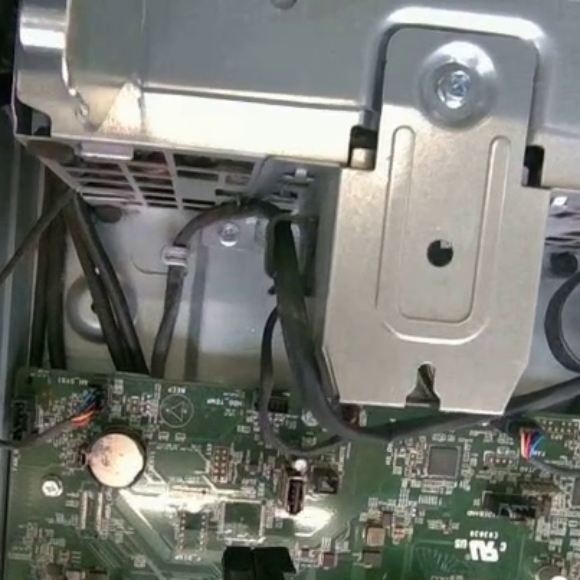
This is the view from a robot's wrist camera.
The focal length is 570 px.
Query: Direction in the image for moving the green motherboard seen at (x=441, y=524) to the hinged metal bracket? Answer up or down.
Result: Up
Query: Does the hinged metal bracket have a width below 10 centimeters? Reply YES or NO.
Result: YES
Query: With the hinged metal bracket as the destination, does the green motherboard seen at (x=441, y=524) travel closer to the camera or farther from the camera?
Result: Closer
Query: hey, quick one: which side does the green motherboard seen at (x=441, y=524) need to scoot toward to be centred horizontally in the picture?
Result: Left
